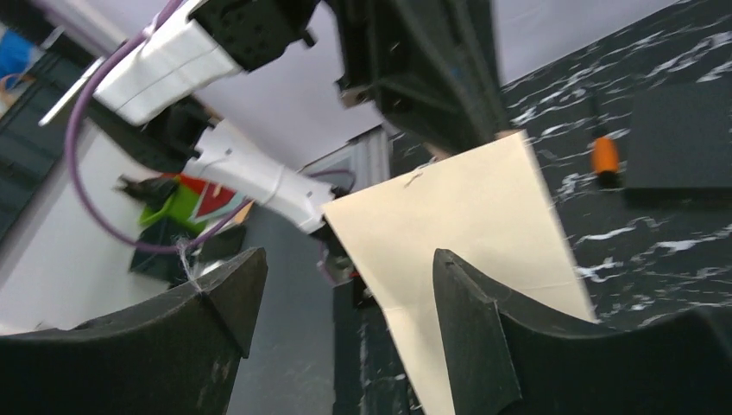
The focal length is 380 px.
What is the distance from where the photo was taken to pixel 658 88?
490mm

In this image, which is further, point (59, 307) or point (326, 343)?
point (59, 307)

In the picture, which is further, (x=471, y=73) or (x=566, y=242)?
(x=566, y=242)

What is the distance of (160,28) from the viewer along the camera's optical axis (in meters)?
0.315

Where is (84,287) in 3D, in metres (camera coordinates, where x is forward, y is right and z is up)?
(2.123, -1.620, -0.436)

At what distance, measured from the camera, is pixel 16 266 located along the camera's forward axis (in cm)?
191.6

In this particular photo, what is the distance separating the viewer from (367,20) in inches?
6.79

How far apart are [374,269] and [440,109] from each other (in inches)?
3.21

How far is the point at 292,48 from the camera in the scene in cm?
67.6

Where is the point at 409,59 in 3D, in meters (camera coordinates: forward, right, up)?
(0.179, 0.021, 0.073)

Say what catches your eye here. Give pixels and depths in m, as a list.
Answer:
- envelope [457,220]: 0.157 m

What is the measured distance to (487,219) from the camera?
15.1 centimetres

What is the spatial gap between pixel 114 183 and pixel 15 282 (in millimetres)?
759

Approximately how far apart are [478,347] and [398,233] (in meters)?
0.085

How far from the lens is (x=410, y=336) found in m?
0.182

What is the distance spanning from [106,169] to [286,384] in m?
2.401

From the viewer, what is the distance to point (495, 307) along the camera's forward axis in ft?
0.276

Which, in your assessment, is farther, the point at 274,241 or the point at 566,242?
the point at 274,241
